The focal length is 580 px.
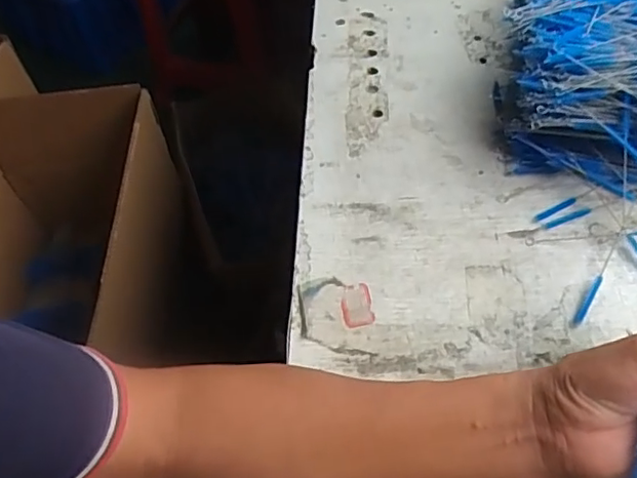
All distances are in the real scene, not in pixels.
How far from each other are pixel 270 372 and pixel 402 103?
12.94 inches

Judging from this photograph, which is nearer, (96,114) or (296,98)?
(96,114)

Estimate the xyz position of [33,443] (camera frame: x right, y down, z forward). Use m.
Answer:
(-0.136, 0.097, 0.305)

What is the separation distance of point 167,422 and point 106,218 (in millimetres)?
959

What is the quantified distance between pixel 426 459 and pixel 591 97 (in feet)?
1.048

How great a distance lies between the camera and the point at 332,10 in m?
0.701

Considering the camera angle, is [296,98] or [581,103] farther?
[296,98]

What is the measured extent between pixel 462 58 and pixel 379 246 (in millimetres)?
276

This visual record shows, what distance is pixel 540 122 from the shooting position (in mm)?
481

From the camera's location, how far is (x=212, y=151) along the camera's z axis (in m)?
1.380

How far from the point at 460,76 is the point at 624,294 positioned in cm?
29.4

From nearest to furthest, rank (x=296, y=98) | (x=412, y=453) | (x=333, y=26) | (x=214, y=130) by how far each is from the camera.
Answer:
1. (x=412, y=453)
2. (x=333, y=26)
3. (x=296, y=98)
4. (x=214, y=130)

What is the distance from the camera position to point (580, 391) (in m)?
0.323

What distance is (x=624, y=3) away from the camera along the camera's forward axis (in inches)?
20.50

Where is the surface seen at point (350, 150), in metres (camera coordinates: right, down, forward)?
(0.032, -0.088, 0.563)

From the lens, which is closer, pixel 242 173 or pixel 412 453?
pixel 412 453

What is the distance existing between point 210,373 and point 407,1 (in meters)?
0.523

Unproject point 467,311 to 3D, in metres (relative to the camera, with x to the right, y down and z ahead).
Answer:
(0.118, 0.056, 0.457)

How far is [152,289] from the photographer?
1.265 metres

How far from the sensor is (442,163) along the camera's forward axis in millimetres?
543

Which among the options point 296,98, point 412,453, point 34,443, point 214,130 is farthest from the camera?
point 214,130

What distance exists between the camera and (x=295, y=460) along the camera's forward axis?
35.3 cm

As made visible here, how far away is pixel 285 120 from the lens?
1.275m
